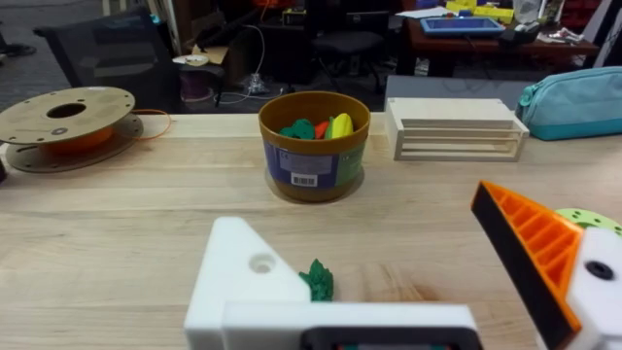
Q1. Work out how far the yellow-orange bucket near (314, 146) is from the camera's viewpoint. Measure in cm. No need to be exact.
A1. 39

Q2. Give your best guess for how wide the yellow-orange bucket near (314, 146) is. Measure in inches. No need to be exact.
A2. 5

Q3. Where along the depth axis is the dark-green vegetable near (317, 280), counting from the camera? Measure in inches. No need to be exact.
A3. 13

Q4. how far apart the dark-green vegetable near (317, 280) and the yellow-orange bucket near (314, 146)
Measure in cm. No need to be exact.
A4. 14

